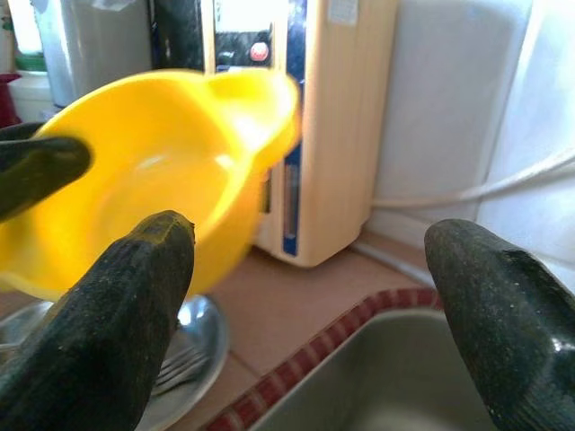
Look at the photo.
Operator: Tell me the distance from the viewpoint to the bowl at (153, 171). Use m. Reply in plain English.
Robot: Looks like 0.202 meters.
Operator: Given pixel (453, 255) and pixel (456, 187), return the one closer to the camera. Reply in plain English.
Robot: Pixel (453, 255) is closer to the camera.
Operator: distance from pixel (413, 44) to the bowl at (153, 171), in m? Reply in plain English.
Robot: 0.325 meters
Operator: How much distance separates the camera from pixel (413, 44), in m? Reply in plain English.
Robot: The camera is 0.389 meters from pixel (413, 44).
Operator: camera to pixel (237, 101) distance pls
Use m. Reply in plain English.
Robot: The camera is 0.170 meters from pixel (237, 101).
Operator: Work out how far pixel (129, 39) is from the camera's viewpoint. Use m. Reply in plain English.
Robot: Its depth is about 0.392 meters.
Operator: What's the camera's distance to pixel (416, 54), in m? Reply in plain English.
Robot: Close to 0.390 meters.
